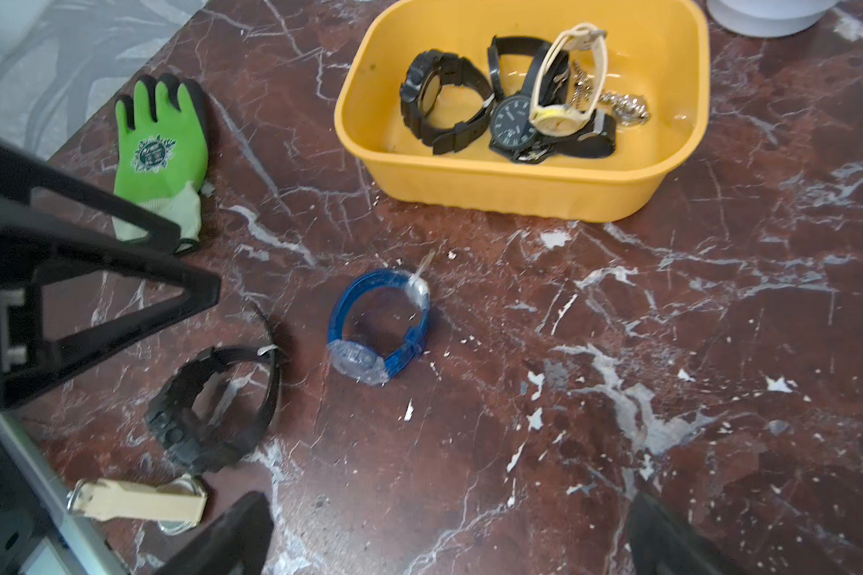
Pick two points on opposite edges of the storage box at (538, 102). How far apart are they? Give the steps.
Actual span ≈ 24.6 cm
Edge pixels: (336, 102), (709, 102)
Span in the image = 709 - 336 = 373 px
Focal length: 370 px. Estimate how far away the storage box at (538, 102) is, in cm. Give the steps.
Depth = focal length × actual span / span in the image = 370 × 24.6 / 373 = 24.4 cm
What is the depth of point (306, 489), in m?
0.24
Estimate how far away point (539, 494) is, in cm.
22.1
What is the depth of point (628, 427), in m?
0.23
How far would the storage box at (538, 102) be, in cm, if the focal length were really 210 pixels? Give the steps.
Depth = focal length × actual span / span in the image = 210 × 24.6 / 373 = 13.8 cm
